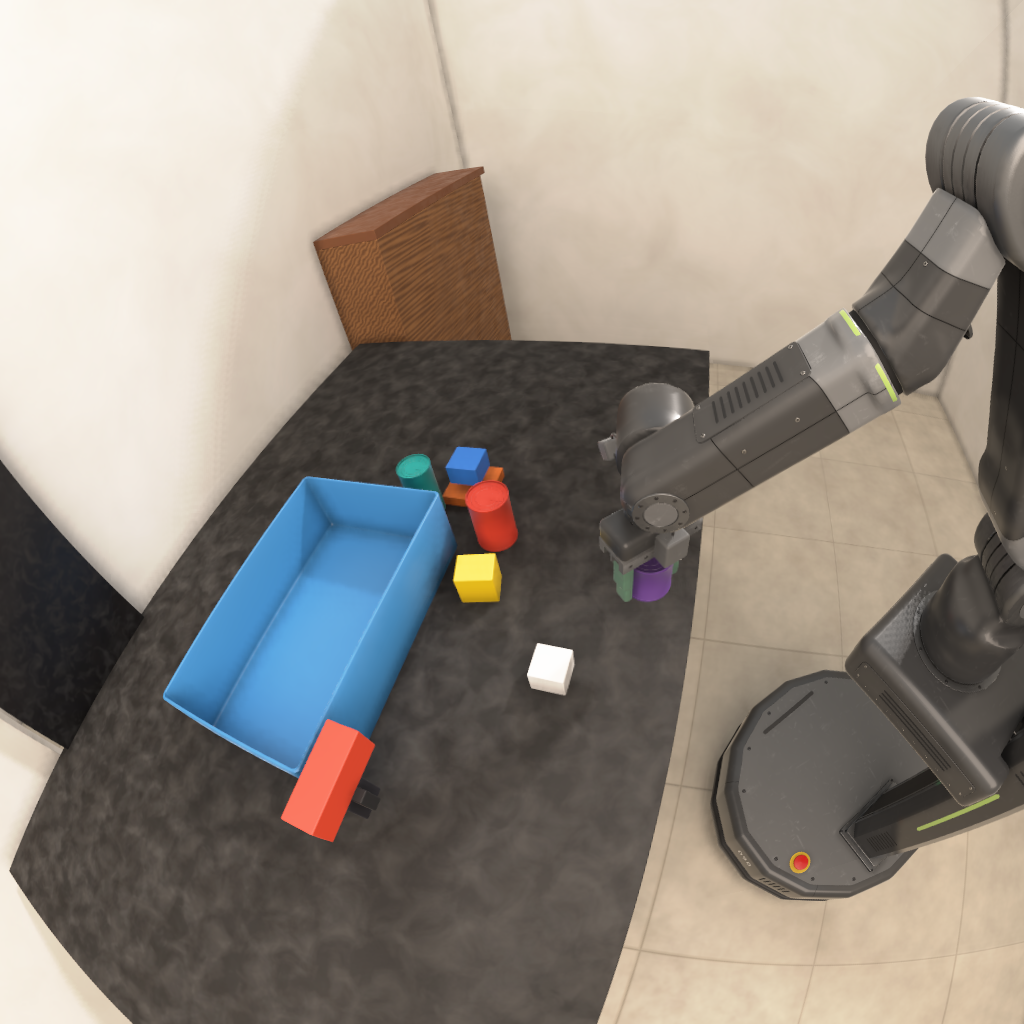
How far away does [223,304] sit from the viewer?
1.03 m

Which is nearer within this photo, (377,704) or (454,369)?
(377,704)

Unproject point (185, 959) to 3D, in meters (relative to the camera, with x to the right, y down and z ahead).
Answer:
(-0.463, 0.635, 0.421)

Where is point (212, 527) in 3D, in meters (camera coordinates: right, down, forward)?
(-0.678, 0.035, 1.027)

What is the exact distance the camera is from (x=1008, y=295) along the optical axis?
0.22m

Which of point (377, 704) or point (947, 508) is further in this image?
point (947, 508)

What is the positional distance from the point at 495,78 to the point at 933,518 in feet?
8.31

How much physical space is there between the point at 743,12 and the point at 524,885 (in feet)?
8.37

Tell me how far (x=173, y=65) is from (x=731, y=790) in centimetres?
202.1

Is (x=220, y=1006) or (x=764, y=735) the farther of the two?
(x=764, y=735)

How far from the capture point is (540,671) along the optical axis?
2.126ft

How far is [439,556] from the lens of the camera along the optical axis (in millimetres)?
810

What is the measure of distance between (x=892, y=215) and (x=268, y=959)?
2.88m

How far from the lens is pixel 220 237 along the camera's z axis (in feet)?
3.16

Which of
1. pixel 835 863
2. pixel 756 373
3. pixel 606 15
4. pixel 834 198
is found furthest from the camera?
pixel 834 198

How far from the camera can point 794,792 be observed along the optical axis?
0.87 m

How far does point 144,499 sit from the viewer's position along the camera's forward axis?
2.986 ft

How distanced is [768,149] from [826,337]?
2.02 metres

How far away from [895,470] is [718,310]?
1094 mm

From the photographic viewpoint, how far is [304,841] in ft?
1.83

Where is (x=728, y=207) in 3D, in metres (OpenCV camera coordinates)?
(0.923, -1.298, 1.788)

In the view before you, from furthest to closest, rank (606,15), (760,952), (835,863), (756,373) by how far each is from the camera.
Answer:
1. (606,15)
2. (760,952)
3. (835,863)
4. (756,373)

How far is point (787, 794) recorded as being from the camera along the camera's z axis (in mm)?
872
